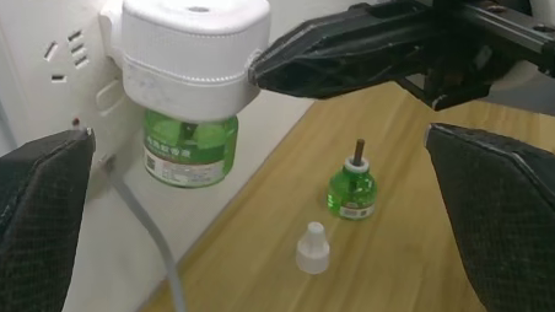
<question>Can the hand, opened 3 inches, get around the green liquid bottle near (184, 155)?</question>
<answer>Yes</answer>
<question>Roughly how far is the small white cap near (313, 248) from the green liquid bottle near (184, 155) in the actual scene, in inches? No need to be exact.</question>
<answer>~10 inches</answer>
